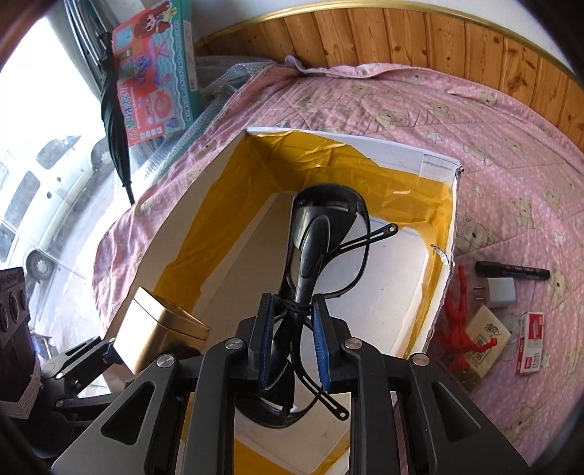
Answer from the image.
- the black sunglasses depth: 4.6 inches
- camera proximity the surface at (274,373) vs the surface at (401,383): the surface at (401,383)
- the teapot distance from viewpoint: not in frame
